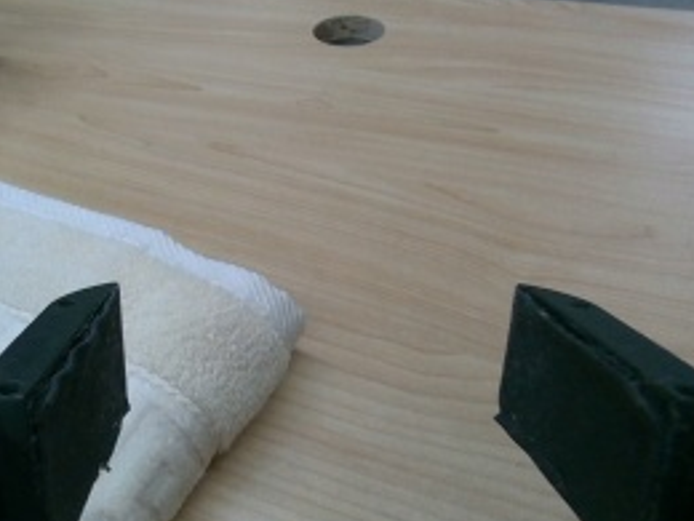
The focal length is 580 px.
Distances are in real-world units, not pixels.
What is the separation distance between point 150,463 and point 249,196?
15.6cm

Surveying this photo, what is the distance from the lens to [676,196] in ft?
0.932

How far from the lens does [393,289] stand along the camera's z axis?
0.778ft

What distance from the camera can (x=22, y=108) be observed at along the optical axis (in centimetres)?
33.6

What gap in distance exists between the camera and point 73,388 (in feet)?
0.235

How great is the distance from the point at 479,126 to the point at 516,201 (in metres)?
0.063

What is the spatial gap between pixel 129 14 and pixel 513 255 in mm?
353

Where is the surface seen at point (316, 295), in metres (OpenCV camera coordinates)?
(-0.013, 0.014, 0.233)

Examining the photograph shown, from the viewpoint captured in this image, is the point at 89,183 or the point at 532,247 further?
the point at 89,183

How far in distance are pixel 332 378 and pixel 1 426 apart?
0.151 metres

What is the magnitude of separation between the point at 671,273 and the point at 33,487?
24.9 cm

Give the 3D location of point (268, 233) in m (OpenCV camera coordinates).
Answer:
(-0.036, -0.012, 0.258)

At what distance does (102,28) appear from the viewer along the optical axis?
417mm

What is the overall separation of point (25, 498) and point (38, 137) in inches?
11.92

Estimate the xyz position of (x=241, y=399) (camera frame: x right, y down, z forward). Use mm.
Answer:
(-32, 42, 170)

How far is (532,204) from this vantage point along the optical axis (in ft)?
0.911

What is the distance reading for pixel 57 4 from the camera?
45.2 cm

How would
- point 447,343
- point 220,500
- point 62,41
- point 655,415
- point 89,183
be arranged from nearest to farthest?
point 655,415 → point 220,500 → point 447,343 → point 89,183 → point 62,41

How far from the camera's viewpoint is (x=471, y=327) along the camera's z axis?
0.225 metres

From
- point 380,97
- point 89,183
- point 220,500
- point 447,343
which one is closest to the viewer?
point 220,500

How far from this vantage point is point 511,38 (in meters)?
0.399

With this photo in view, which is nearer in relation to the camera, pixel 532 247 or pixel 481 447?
pixel 481 447

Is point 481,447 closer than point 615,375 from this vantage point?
No
